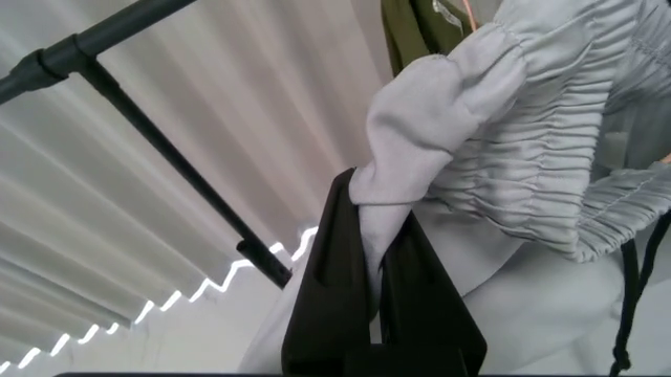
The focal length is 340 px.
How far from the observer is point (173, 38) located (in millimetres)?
923

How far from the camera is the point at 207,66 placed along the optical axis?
3.262 feet

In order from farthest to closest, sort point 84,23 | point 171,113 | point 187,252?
point 187,252 > point 171,113 > point 84,23

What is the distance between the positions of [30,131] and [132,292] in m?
0.90

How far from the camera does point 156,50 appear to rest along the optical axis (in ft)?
3.07

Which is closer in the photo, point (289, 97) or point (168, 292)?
point (289, 97)

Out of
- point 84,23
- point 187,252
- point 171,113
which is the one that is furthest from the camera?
point 187,252

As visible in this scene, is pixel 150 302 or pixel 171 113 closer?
pixel 171 113

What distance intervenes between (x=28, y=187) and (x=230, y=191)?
662mm

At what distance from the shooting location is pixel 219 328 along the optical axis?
4.860 ft

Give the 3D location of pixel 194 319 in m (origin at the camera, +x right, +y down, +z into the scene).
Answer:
(-0.650, 0.600, 1.568)

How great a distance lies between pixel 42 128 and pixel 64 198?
29.1cm

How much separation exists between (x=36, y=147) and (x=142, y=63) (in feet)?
1.55

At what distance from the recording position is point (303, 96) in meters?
1.12

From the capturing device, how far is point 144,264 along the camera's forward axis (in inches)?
59.58

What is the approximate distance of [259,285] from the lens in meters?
1.56

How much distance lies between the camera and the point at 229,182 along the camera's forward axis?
1302 millimetres

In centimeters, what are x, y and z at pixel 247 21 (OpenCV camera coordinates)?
(-23.8, -46.6, 92.7)

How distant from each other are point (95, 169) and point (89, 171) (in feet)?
0.08

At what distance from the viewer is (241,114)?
1.13m

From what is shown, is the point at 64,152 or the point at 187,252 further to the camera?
the point at 187,252

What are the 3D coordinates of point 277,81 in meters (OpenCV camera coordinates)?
(-0.180, -0.346, 1.070)

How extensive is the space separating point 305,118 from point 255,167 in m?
0.28
